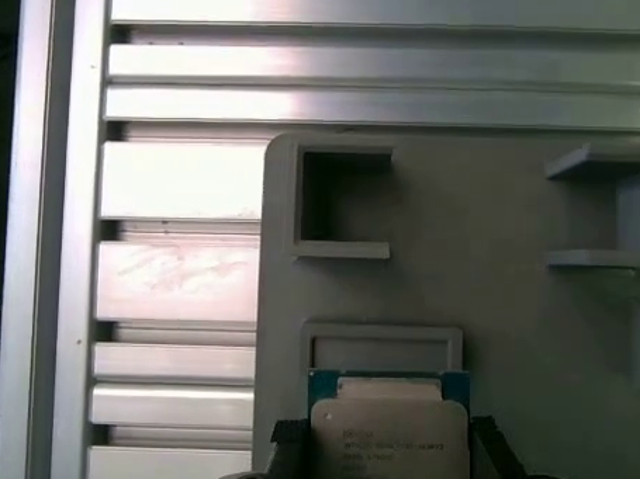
Which one is more distant from the lens: the point at 31,2 or the cpu near 387,464?

The point at 31,2 is further.

Find the depth of the point at 92,335.

Looks like 23 centimeters.

What's the z-distance of the point at 523,410 from the camera?

That's 20 centimeters.

is the point at 538,47 closer than 10 centimeters to the camera

no

camera to the point at 170,268 distance pls

I'd estimate 22 centimeters.

In this picture, how far from the camera is the point at 111,66?

It's about 23 centimeters away.

depth from camera for the point at 502,10

The camera is 22 centimeters from the point at 502,10.

